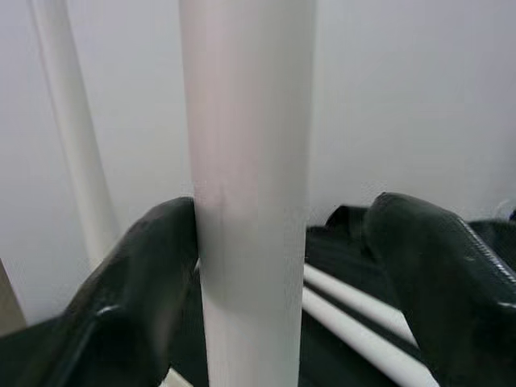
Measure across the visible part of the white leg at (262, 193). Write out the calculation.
Real size ≈ 3.1 cm
Edge pixels: (194, 193), (306, 193)
Size in pixels = 306 − 194 = 112 px
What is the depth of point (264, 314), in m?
0.091
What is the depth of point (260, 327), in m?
0.093
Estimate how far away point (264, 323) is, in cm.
9.2
